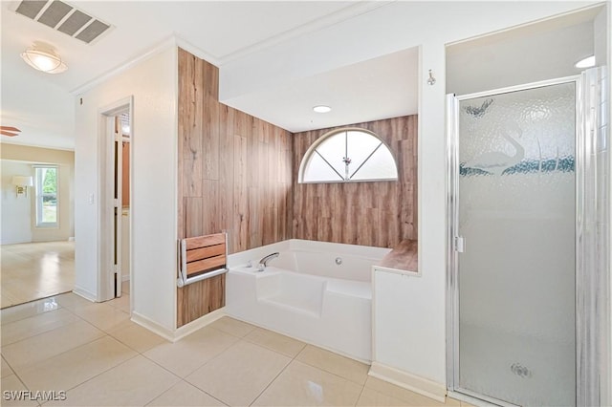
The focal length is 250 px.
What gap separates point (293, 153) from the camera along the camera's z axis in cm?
365

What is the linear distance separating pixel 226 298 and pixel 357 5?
271 cm

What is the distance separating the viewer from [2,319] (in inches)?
92.7

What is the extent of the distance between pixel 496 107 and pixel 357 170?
72.1 inches

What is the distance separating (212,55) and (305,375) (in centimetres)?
272

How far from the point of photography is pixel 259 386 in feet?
5.15

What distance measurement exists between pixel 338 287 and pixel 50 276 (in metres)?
4.37

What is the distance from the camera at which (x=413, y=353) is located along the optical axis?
1540mm

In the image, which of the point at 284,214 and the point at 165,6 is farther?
the point at 284,214

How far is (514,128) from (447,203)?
54 cm

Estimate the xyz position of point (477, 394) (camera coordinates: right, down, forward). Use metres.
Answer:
(1.00, 1.11, 1.45)

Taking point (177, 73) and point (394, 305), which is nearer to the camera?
point (394, 305)

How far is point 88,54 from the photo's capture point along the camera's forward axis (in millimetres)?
2291

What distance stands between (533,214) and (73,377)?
9.71 feet

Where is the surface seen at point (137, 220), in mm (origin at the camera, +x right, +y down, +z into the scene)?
(-1608, 159, 2373)

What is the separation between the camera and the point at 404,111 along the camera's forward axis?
8.75 ft

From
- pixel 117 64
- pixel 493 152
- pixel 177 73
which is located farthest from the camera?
pixel 117 64

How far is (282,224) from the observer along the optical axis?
3.50 metres

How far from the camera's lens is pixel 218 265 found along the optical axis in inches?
94.3

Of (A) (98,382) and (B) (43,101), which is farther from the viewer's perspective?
(B) (43,101)

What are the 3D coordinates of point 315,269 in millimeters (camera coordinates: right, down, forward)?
(119, 869, 3256)

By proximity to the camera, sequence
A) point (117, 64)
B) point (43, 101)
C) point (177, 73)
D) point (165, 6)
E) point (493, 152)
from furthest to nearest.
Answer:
point (43, 101)
point (117, 64)
point (177, 73)
point (165, 6)
point (493, 152)

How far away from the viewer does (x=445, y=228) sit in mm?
1471
